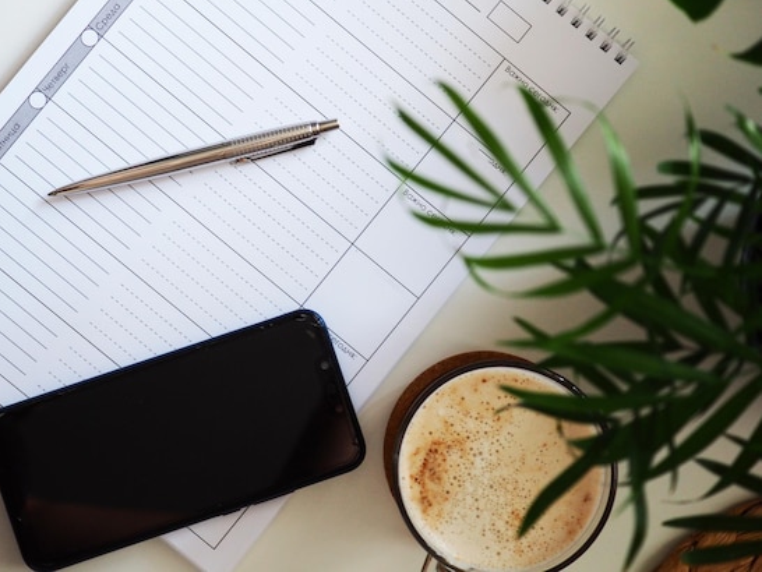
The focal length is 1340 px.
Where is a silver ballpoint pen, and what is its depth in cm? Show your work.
Pixel: (211, 155)
Endpoints: (49, 194), (337, 124)
Apparent size = √((337 − 49)² + (194 − 124)²) = 296 px
True size ≈ 13.3 cm
Depth = focal length × true size ÷ apparent size = 1340 × 13.3 ÷ 296 = 60.2 cm
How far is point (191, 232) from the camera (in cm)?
60.9
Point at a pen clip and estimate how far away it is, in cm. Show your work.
Pixel: (275, 151)
Endpoints: (235, 162), (316, 138)
Apparent size = √((316 − 235)² + (162 − 138)²) = 84 px
True size ≈ 3.8 cm
Depth = focal length × true size ÷ apparent size = 1340 × 3.8 ÷ 84 = 60.6 cm
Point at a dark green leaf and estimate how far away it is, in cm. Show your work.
Pixel: (584, 403)
Endpoints: (504, 388), (666, 399)
Apparent size = √((666 − 504)² + (399 − 388)²) = 162 px
True size ≈ 5.5 cm
Depth = focal length × true size ÷ apparent size = 1340 × 5.5 ÷ 162 = 45.5 cm
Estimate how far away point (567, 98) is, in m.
0.60
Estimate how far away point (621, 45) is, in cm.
60.3
